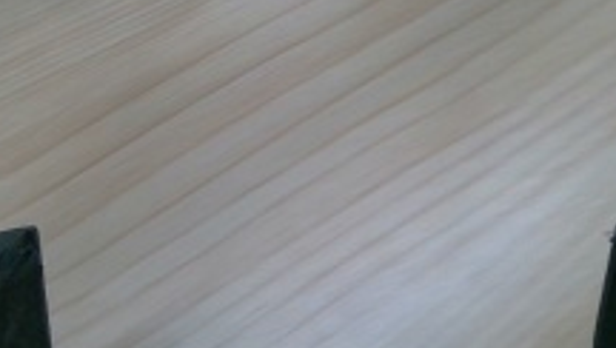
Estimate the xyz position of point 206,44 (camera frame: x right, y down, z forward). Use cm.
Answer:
(-2.6, -3.3, 15.9)

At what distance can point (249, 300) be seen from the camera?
12.4 cm

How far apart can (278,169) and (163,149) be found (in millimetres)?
27

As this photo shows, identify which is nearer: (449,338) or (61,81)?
(449,338)

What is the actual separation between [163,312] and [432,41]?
94 mm

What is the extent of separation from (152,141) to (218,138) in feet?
0.051

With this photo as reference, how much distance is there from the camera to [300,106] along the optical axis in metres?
0.150

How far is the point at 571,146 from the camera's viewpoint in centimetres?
14.7

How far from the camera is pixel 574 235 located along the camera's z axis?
13.5cm

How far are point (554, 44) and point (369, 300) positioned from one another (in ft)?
0.277

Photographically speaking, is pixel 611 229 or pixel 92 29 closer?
pixel 611 229

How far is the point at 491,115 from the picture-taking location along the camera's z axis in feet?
0.494

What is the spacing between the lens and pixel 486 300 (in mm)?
127

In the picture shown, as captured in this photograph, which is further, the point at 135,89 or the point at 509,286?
the point at 135,89

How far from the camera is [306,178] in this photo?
14.0cm

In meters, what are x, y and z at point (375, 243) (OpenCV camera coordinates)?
(0.014, 0.015, 0.132)

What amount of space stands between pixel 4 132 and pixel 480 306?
0.115m

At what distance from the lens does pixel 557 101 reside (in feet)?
0.502

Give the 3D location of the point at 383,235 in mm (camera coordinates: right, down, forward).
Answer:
(16, 13, 133)

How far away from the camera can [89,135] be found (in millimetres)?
144
